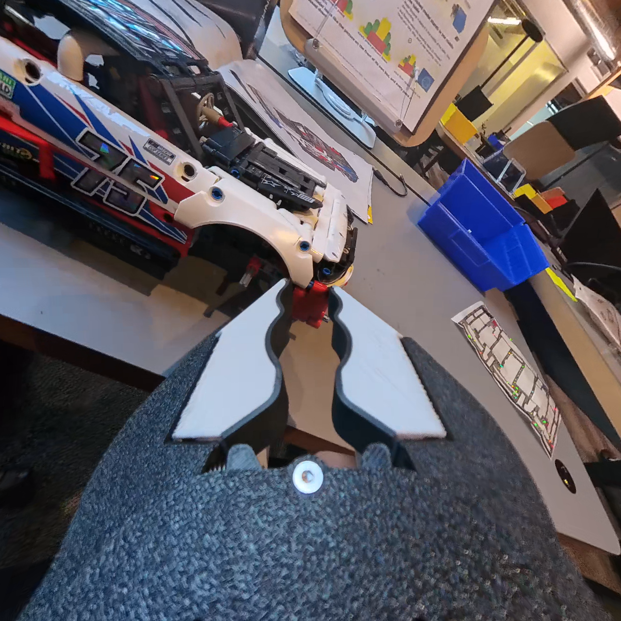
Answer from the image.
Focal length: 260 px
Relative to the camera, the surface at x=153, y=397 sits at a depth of 7 centimetres.
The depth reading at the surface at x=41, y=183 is 12 centimetres.
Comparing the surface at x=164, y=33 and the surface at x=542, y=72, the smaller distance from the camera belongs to the surface at x=164, y=33.
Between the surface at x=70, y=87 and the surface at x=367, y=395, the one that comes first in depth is the surface at x=367, y=395.
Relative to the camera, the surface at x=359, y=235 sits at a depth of 34 centimetres.
